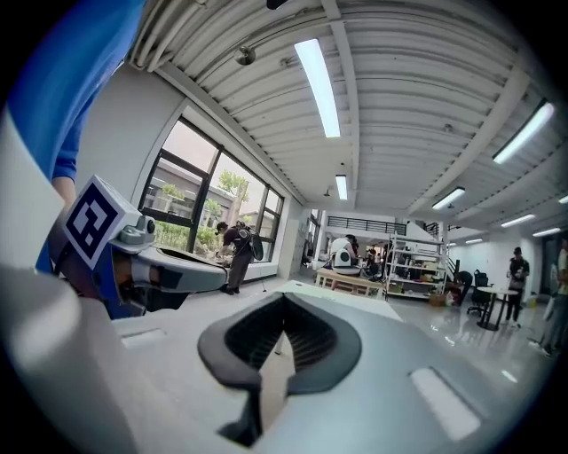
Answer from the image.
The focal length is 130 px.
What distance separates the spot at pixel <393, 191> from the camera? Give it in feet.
9.6
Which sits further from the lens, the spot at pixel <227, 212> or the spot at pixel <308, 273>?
spot at pixel <308, 273>
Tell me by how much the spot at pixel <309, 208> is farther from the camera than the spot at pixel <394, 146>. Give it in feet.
12.0
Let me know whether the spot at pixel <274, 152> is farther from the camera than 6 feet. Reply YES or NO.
YES
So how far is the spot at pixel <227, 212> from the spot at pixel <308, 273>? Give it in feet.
11.7
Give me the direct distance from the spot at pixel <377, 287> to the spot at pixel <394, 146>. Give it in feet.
7.3
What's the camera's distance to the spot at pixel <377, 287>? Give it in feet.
5.0
